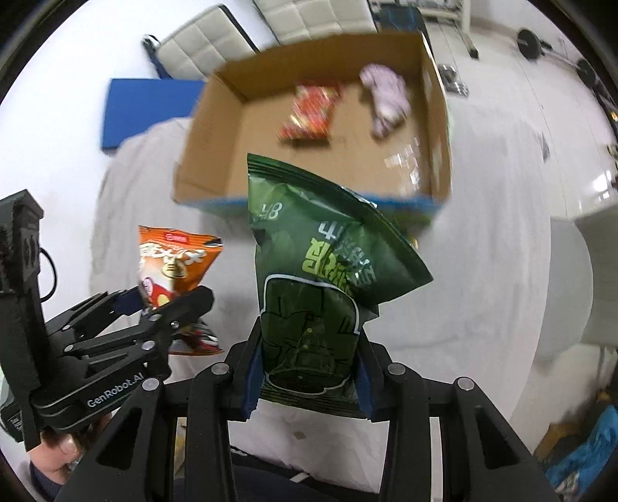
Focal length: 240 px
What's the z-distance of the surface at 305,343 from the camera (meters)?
0.088m
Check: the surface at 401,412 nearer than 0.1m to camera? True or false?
true
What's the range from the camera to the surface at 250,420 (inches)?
14.2in
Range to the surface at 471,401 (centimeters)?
5.1cm
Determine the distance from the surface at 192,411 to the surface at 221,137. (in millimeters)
422mm
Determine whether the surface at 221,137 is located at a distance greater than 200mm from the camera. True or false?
true
